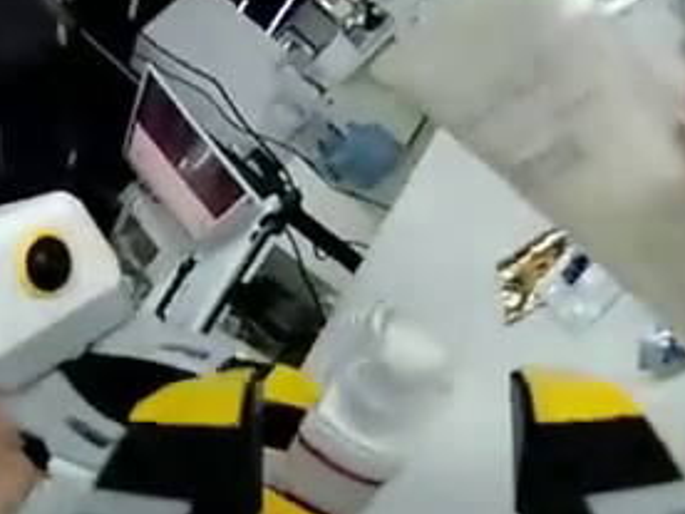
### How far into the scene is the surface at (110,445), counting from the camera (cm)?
15.7

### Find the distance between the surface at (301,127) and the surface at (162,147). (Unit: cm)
354.4

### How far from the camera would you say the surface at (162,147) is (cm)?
74.5

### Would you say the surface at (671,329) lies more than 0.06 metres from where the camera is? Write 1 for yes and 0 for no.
1

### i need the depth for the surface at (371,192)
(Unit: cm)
364.7

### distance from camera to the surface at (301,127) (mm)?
4174

